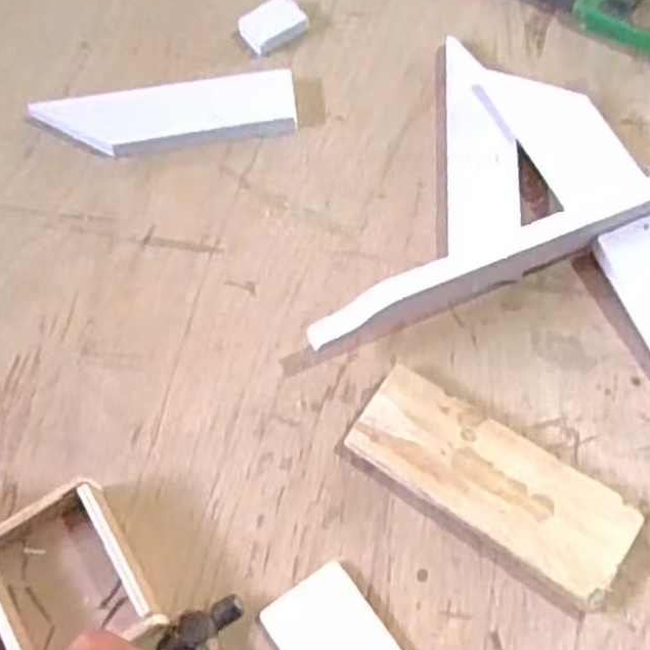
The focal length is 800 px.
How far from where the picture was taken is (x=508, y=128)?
2.435 feet

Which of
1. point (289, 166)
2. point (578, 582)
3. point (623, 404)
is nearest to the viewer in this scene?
point (578, 582)

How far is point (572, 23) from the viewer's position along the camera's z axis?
80.5 centimetres

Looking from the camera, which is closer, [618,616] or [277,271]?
[618,616]

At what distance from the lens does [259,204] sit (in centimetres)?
73.9

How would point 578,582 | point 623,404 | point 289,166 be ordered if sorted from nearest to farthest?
point 578,582, point 623,404, point 289,166

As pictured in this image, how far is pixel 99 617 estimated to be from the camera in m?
0.60

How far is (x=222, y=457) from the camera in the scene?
650 mm

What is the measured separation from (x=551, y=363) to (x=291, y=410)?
8.70 inches

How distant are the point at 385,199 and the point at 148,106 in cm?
25.1

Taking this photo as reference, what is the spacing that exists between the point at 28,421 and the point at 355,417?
276 millimetres

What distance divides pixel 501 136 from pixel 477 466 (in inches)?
12.22

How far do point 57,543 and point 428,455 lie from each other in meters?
0.30

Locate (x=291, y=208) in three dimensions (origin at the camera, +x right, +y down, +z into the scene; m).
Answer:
(-0.031, -0.107, 0.736)

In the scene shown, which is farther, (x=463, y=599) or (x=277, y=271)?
(x=277, y=271)

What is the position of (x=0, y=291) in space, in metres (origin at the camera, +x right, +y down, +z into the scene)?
(-0.289, -0.030, 0.707)

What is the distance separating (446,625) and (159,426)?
278mm

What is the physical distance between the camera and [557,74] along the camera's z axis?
0.78 metres

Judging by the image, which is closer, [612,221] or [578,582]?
[578,582]

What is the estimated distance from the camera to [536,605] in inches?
23.47

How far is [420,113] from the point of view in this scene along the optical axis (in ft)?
2.52

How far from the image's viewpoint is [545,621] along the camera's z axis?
591 millimetres

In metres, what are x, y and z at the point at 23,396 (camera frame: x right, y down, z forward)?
(-0.256, 0.061, 0.670)
